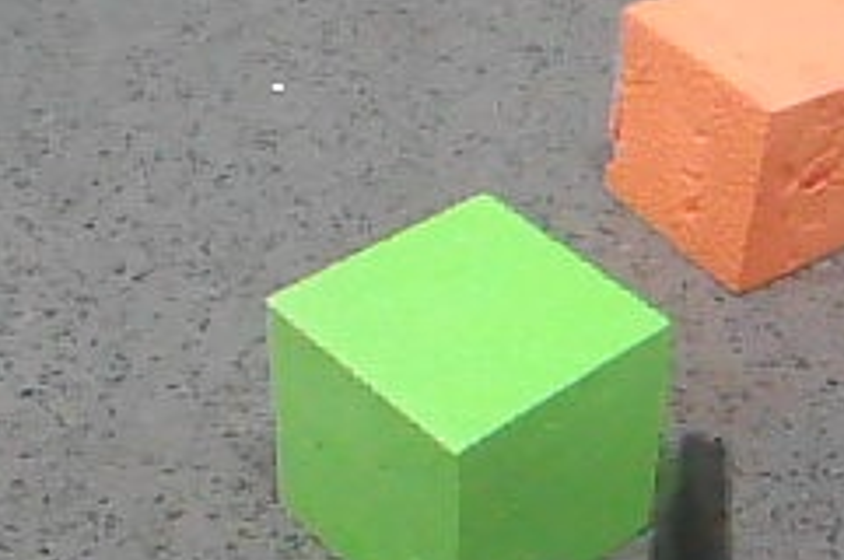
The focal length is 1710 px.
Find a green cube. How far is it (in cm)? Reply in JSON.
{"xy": [467, 379], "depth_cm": 33.7}
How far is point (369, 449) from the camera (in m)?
0.34
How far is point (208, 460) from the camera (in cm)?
39.9
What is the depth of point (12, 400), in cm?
40.9
